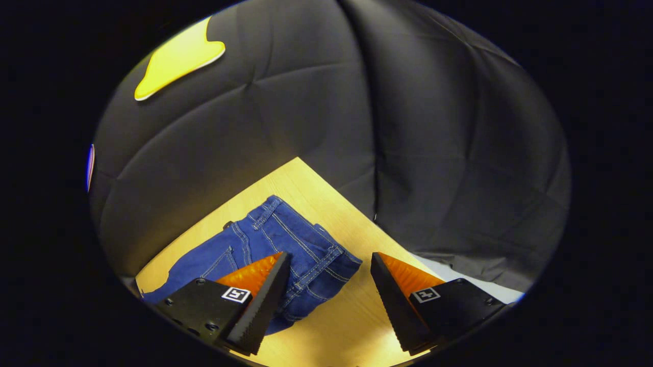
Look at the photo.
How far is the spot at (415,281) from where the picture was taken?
8.4 centimeters

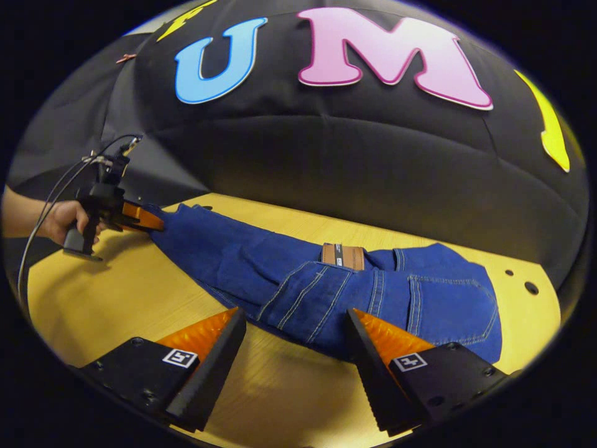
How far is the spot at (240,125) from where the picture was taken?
42.2 centimeters

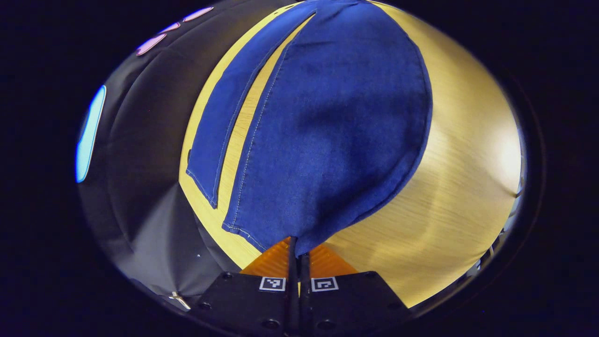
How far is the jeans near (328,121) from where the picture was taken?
12.3 centimeters

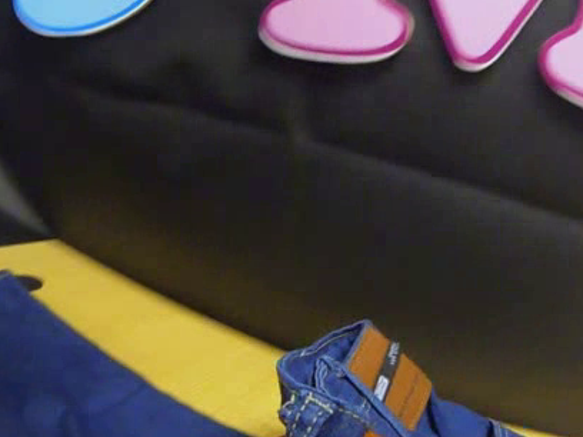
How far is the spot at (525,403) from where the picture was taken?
39.6 centimeters

